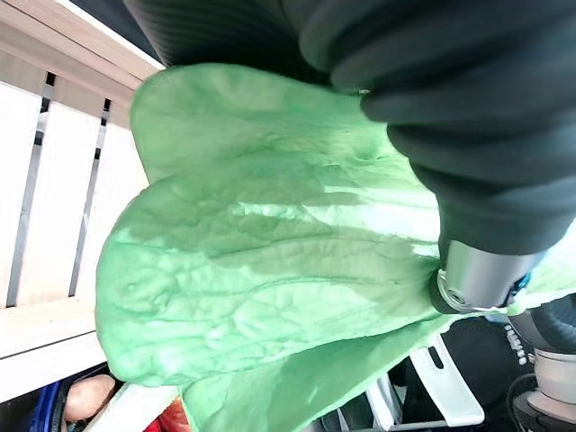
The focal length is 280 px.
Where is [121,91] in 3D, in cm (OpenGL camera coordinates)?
(-27.9, 22.8, -45.4)

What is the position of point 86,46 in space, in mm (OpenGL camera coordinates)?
(-271, 244, -365)

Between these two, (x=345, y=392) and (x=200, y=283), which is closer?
(x=200, y=283)

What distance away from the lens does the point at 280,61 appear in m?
0.07

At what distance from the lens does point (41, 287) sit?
401mm

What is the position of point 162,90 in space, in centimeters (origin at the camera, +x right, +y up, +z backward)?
(-3.5, 3.7, -7.4)

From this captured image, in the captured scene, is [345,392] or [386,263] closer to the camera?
[386,263]

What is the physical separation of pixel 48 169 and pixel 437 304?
0.51 metres

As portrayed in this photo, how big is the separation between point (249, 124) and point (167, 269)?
0.05m

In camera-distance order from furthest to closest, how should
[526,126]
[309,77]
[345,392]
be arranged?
[345,392], [309,77], [526,126]

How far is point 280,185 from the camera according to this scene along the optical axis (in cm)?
8.6

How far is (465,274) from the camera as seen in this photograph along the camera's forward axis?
2.76 inches

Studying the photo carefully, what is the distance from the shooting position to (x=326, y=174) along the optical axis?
0.09 m

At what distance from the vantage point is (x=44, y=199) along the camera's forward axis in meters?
0.40

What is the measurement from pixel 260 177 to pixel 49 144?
1.500 feet

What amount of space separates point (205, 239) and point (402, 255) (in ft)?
0.21

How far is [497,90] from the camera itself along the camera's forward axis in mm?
44

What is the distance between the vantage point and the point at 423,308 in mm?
91

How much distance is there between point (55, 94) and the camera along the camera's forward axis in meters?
0.38

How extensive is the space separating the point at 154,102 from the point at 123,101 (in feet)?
1.61

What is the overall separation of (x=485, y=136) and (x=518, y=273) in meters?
0.04

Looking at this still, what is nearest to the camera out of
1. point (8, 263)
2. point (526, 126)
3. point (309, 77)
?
point (526, 126)

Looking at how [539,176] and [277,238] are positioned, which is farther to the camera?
[277,238]
